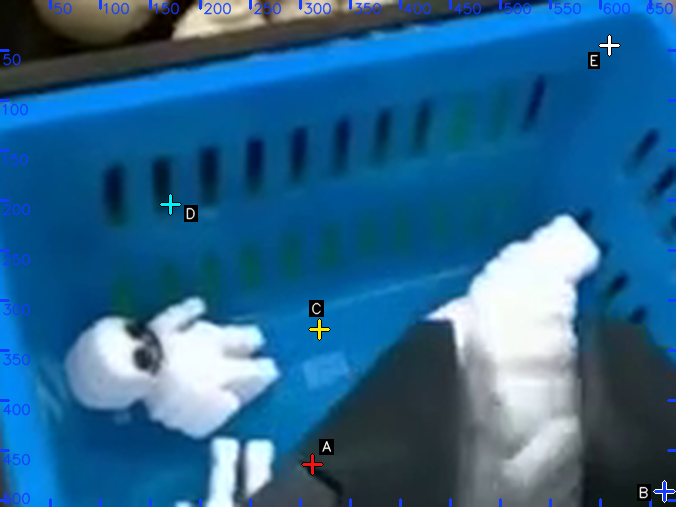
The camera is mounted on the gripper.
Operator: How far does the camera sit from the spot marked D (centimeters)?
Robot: about 16.4 cm
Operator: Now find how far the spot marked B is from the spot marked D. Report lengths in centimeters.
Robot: about 9.4 cm
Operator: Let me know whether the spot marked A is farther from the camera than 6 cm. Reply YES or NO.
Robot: YES
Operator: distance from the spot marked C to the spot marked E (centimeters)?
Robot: about 7.0 cm
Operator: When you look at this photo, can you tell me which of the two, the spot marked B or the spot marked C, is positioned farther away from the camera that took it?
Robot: the spot marked C
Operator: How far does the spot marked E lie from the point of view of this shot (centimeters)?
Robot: about 17.0 cm
